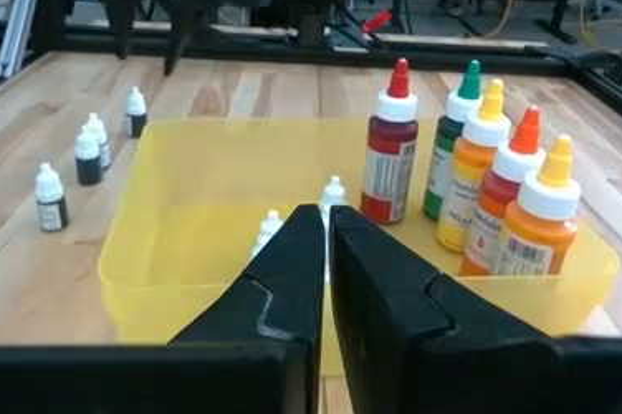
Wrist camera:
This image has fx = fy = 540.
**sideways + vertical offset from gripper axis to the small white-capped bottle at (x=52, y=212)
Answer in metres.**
Move the gripper 0.170 m left and 0.120 m down.

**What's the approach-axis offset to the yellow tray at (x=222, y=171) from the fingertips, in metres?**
Approximately 0.280 m.

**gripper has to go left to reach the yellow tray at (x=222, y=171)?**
yep

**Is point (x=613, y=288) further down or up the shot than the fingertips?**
In the shot, point (x=613, y=288) appears further down.

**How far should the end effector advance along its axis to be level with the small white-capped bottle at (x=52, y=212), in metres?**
Roughly 0.234 m.

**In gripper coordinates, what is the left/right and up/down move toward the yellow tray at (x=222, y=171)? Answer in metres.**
To line the gripper up with the yellow tray at (x=222, y=171) in its own frame, it should move 0.056 m left and 0.108 m down.

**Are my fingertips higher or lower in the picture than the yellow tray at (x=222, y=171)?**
The fingertips are lower in the picture.

